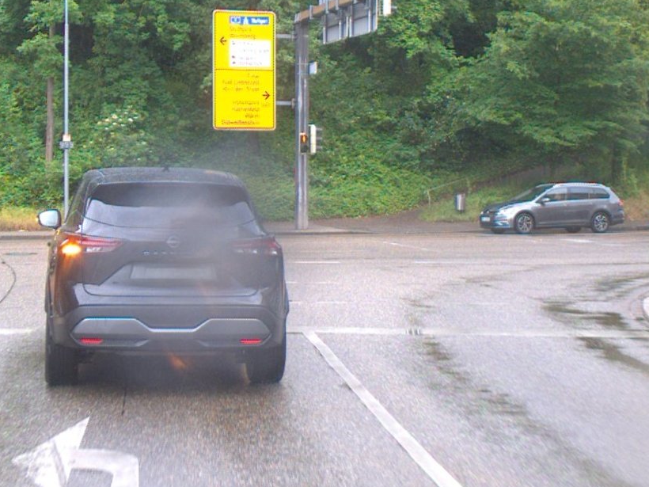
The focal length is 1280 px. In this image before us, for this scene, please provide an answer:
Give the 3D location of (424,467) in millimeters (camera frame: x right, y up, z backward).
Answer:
(543, -1167, -7122)

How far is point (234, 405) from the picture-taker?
901 cm

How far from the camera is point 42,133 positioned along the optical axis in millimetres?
44597

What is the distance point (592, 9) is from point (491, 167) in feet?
27.4

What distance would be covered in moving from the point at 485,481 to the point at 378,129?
42.8 meters

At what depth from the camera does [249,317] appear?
8790 millimetres

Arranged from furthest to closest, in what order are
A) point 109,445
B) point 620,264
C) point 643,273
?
point 620,264, point 643,273, point 109,445

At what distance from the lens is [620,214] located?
133 feet

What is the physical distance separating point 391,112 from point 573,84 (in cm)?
738

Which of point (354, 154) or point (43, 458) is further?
point (354, 154)

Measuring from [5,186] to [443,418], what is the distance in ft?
115

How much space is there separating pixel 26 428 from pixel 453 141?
41.2 meters

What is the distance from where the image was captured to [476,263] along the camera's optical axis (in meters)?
26.6

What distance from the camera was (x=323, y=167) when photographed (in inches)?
1842

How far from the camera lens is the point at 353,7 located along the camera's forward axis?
36.5 meters

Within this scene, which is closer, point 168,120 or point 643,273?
point 643,273

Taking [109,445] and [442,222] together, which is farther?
[442,222]

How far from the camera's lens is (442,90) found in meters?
48.6

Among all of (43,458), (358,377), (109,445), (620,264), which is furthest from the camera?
(620,264)

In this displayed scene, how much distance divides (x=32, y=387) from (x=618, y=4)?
3768 centimetres

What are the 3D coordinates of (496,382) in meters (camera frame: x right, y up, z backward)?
(1.38, -1.06, -10.51)

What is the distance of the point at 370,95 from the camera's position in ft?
164

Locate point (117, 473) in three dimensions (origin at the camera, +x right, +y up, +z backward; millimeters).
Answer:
(-1387, -1469, -8541)
